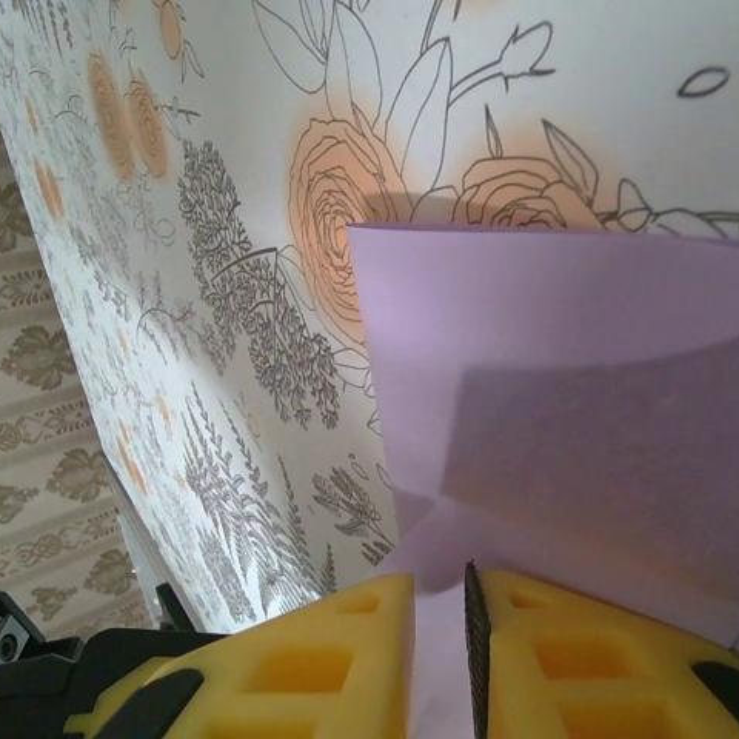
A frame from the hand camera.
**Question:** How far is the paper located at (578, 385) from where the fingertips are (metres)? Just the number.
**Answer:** 0.04

